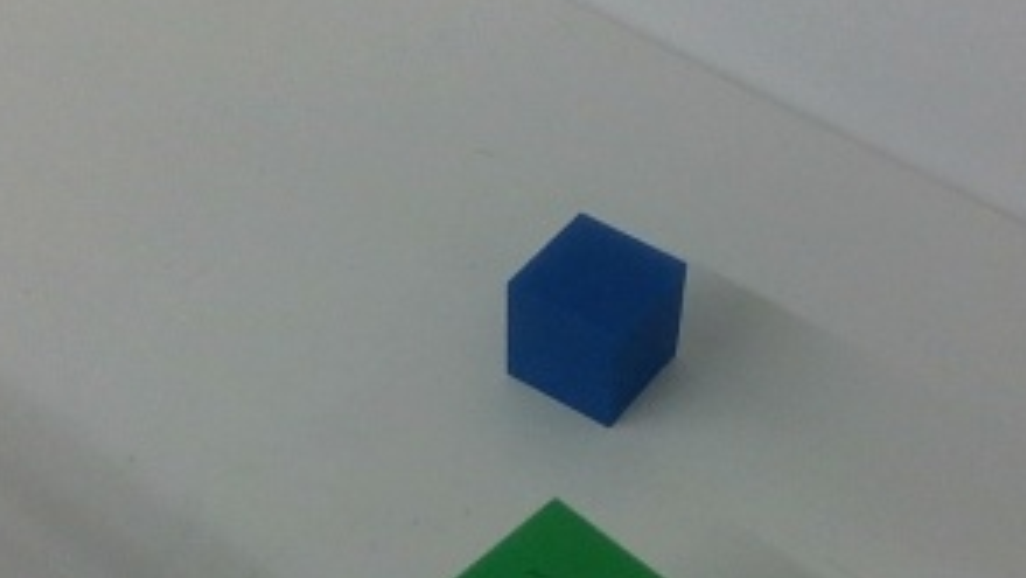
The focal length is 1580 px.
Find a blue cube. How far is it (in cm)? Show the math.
Location: (597, 292)
Edge pixels: (553, 394), (629, 240)
Apparent size = sqrt((629 - 553)^2 + (394 - 240)^2) = 172 px
Real size: about 6.4 cm
Distance = focal length * real size / apparent size = 1580 * 6.4 / 172 = 58.8 cm
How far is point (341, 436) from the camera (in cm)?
60.1
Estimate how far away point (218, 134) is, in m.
0.700
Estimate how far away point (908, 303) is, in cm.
65.1
